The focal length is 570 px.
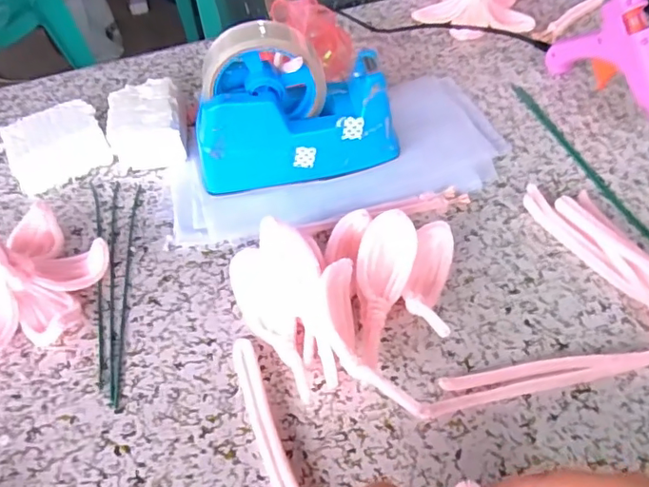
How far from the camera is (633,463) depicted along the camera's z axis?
307mm

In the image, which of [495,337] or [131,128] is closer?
[495,337]

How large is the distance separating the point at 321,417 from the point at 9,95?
0.468m

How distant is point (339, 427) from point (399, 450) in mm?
37

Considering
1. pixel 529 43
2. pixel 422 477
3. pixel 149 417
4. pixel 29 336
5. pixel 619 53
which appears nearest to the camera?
pixel 422 477

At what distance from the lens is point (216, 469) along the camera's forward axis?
1.055ft

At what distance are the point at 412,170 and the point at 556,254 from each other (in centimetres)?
12.7

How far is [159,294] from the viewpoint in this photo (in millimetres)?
401

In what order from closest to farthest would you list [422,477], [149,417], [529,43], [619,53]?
[422,477] < [149,417] < [619,53] < [529,43]

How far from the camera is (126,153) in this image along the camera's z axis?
479 mm

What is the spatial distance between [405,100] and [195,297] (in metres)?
0.253

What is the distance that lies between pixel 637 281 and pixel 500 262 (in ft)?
0.280

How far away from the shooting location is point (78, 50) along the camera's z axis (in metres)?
1.324

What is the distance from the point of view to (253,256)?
0.369 metres

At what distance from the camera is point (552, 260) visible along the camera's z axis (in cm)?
39.5

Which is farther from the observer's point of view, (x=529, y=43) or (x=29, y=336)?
(x=529, y=43)

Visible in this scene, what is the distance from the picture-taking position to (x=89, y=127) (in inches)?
18.61

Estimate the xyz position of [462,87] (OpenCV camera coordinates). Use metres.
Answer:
(0.127, -0.143, 0.518)

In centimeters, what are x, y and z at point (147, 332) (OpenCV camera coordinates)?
(-11.9, 6.0, 38.1)

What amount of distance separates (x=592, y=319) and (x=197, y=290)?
0.266 m

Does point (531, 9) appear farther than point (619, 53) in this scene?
Yes

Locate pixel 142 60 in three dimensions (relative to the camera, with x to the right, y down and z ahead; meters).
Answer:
(-0.190, -0.191, 0.590)

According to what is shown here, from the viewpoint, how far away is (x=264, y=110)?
0.409m
